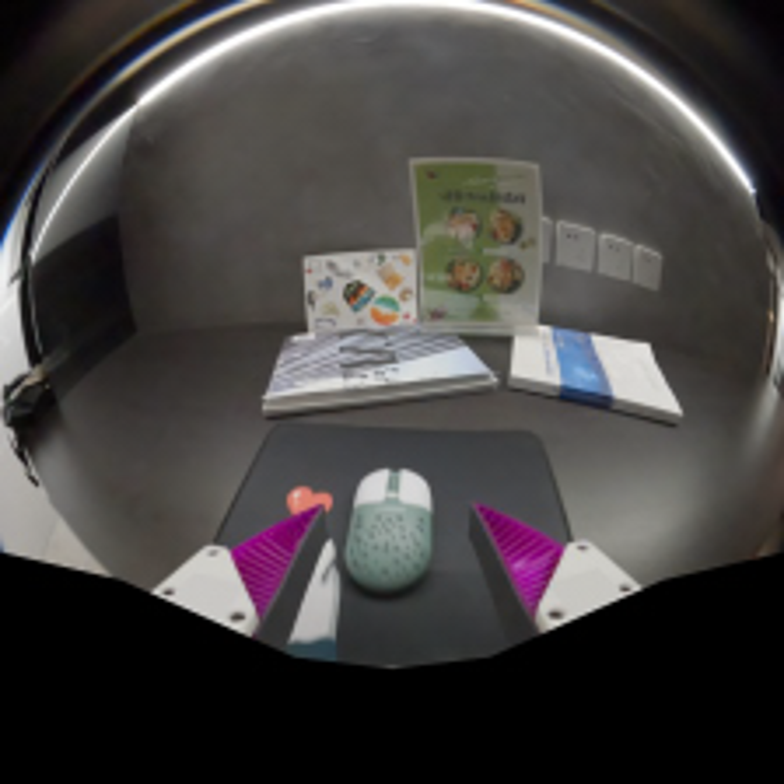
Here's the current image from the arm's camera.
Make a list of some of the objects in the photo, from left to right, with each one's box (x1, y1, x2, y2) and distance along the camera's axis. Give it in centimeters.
black mouse pad: [217, 424, 570, 665], 16.0 cm
white and blue book: [262, 326, 497, 416], 44.2 cm
green computer mouse: [343, 469, 434, 595], 18.4 cm
white and blue book: [511, 326, 682, 424], 37.5 cm
white wall socket: [556, 220, 595, 273], 46.7 cm
white wall socket: [598, 234, 634, 280], 45.1 cm

